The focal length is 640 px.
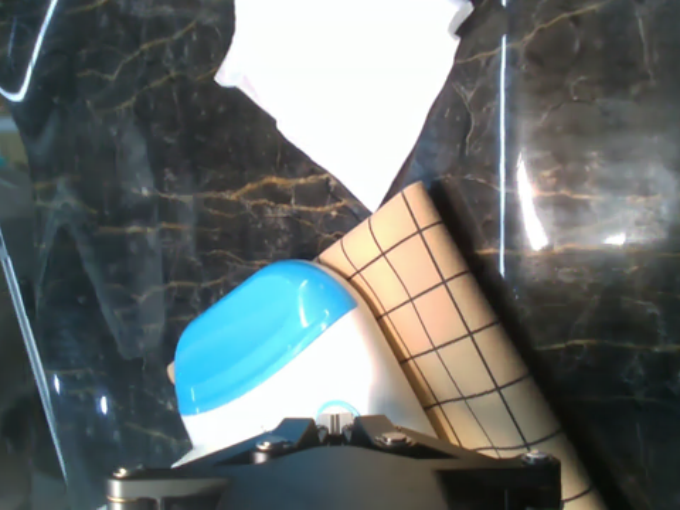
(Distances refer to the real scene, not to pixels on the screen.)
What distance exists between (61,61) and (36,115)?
54 millimetres

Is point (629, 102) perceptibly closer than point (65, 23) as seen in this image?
Yes

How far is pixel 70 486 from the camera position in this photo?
53.8 centimetres

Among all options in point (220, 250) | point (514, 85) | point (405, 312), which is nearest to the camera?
point (514, 85)

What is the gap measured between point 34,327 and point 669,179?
1.895 ft

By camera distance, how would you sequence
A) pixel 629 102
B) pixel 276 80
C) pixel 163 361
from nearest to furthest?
pixel 629 102
pixel 276 80
pixel 163 361

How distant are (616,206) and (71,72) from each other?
0.361m

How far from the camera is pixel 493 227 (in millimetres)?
262

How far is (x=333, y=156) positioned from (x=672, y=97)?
146 mm

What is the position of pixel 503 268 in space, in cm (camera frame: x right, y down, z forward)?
(6.7, 0.6, 26.3)

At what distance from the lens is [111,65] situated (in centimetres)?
40.5

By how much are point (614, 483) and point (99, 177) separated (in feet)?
1.164

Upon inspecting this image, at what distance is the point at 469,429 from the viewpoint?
27.8cm

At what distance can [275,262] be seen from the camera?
32.1 cm

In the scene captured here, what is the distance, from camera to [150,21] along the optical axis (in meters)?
0.375

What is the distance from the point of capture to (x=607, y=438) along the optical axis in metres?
0.249

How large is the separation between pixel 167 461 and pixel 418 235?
27.9 centimetres

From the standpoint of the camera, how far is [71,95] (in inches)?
17.24

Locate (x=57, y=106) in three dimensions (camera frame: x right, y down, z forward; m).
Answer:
(-0.198, -0.104, 0.451)

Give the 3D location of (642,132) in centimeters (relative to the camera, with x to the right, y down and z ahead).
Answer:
(10.5, -4.3, 22.2)

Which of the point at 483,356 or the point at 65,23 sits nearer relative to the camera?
the point at 483,356

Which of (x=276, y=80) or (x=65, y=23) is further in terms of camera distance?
(x=65, y=23)

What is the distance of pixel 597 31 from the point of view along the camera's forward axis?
0.225 meters
